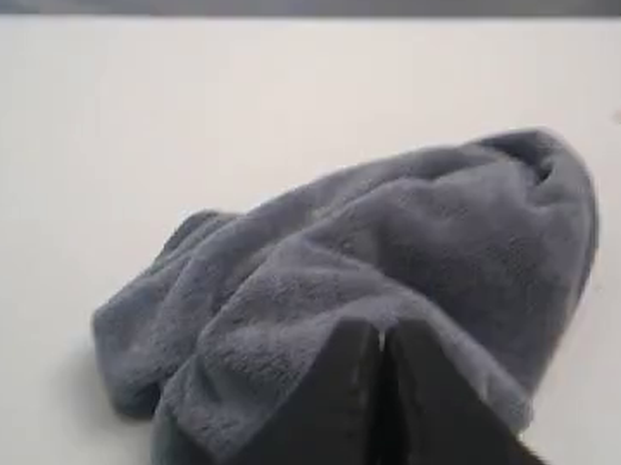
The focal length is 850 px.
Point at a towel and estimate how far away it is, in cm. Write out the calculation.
Pixel: (388, 248)
Edges: (99, 368), (592, 265)
Apparent span = √((592 - 99)² + (368 - 265)²) = 504 px
Physical span ≈ 26.8 cm
Distance = focal length · physical span / apparent span = 850 · 26.8 / 504 = 45.2 cm
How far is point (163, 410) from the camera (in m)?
0.396
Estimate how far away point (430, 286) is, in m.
0.430
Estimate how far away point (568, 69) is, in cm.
65.0
